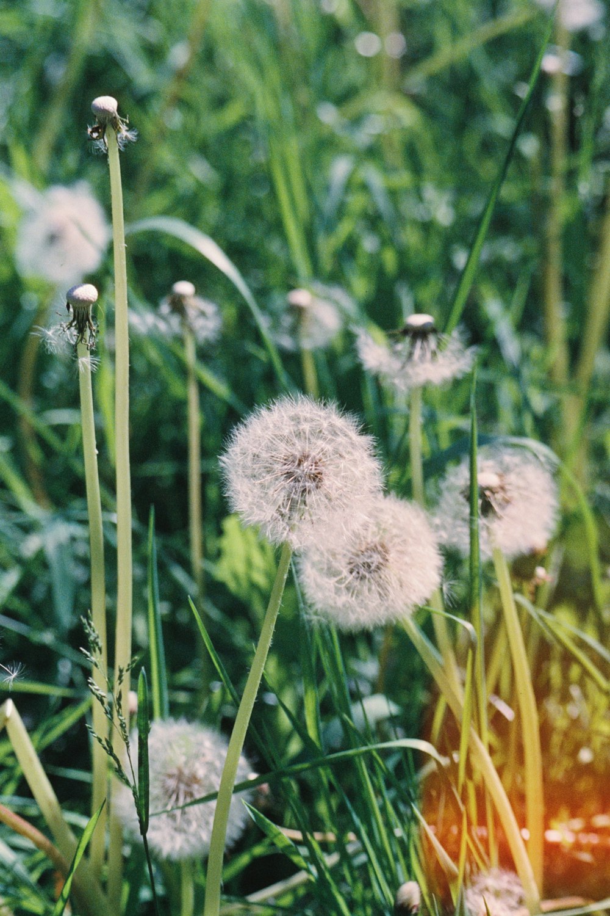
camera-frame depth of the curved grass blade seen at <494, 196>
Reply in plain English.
Looks like 39.4 cm.
